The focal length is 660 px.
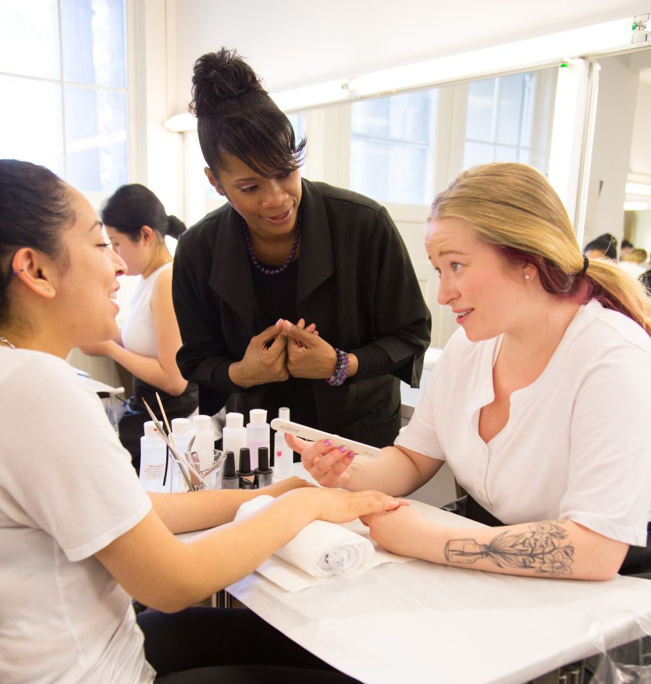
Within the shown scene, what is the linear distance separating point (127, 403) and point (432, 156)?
1.59 m

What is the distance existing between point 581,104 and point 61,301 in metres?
1.66

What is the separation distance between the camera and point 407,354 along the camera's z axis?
1.71 m

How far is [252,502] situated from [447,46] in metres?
1.79

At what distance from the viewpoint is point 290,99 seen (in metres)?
2.94

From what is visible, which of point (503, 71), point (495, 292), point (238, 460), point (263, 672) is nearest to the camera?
point (263, 672)

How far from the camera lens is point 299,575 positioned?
3.38 feet

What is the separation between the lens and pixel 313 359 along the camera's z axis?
5.21 feet

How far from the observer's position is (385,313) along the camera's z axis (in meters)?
1.74

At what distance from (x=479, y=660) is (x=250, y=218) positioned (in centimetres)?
108

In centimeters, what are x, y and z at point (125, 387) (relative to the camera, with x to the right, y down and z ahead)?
(-113, 25, 370)

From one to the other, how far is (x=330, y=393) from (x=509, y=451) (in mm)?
573

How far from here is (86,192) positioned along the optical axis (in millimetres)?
3891

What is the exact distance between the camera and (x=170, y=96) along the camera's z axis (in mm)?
4012

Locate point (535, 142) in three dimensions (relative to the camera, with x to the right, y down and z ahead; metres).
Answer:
(0.68, -0.65, 2.13)

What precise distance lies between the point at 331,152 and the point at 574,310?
1.90 metres

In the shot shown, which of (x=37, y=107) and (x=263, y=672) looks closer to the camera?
(x=263, y=672)

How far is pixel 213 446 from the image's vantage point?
1.59 meters

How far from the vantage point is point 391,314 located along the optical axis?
1.75 meters

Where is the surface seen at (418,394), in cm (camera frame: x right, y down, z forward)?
(36, 20, 254)

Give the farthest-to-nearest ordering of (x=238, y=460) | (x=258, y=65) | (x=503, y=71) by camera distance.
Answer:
(x=258, y=65)
(x=503, y=71)
(x=238, y=460)

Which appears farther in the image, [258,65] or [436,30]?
[258,65]

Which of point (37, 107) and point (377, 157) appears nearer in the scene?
point (377, 157)
